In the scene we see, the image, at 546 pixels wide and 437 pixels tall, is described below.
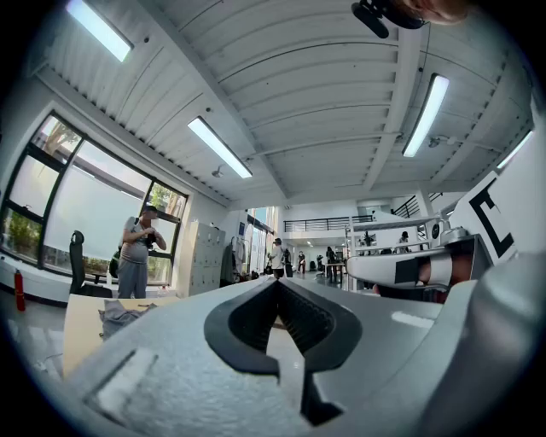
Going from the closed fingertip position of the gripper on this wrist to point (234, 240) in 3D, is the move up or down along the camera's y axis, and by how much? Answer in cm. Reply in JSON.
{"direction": "down", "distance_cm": 66.7}

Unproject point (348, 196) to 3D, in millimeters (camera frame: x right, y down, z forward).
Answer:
(1599, -411, 2551)

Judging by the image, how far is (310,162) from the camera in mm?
2048

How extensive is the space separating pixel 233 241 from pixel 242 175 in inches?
89.87

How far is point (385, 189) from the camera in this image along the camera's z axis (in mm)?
2248

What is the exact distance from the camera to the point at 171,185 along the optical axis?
2.33 m

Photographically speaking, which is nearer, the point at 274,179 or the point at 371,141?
the point at 371,141

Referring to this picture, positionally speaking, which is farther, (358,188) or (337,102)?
(358,188)

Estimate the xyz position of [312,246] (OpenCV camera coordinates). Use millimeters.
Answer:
(1350, 1087, 4396)

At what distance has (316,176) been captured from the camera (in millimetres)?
2404

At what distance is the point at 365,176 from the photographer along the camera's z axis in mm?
2180

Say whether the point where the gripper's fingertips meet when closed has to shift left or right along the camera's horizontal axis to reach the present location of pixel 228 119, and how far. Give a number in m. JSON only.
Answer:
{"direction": "left", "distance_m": 0.518}

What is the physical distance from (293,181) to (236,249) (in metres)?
2.42

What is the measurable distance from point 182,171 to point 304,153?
7.989ft

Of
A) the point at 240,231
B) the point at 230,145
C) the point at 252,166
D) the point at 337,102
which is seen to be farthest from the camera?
the point at 240,231

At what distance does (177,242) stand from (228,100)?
2.78 m

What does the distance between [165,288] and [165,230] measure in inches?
46.16

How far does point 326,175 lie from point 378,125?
126.7cm

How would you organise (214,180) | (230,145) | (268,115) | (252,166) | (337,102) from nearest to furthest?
1. (337,102)
2. (268,115)
3. (230,145)
4. (252,166)
5. (214,180)

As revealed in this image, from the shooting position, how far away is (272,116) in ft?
4.31

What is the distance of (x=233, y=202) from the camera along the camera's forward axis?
370.4 cm

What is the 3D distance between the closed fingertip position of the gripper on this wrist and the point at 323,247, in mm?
4613

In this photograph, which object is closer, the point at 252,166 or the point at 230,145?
the point at 230,145

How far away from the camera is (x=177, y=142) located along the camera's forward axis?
5.278ft

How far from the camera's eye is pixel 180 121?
1.28 metres

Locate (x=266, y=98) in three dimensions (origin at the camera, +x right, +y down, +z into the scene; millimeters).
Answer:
(-86, -1258, 1097)

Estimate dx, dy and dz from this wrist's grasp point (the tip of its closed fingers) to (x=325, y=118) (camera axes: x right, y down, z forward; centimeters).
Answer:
(59.7, -121.6, 114.9)
